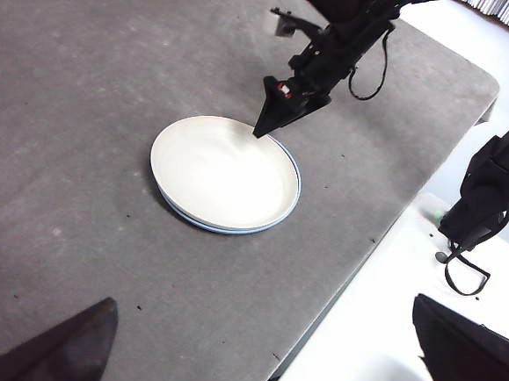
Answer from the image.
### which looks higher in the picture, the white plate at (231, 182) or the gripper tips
the white plate at (231, 182)

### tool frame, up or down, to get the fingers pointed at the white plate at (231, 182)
down

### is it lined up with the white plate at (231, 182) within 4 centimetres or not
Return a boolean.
false

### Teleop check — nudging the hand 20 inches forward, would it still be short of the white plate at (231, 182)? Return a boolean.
false

